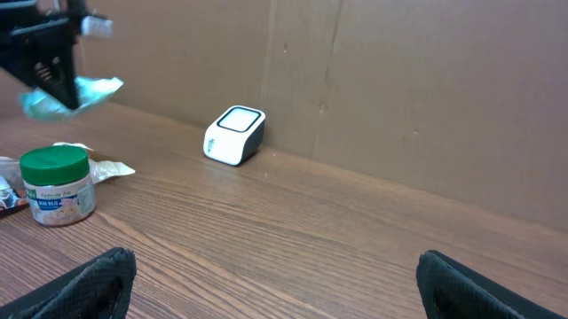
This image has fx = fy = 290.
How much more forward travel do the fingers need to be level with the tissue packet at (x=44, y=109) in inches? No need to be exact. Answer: 11 inches
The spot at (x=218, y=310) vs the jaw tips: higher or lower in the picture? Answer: lower
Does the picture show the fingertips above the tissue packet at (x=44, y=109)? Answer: no
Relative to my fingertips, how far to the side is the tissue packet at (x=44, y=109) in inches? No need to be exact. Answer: 12 inches to the left
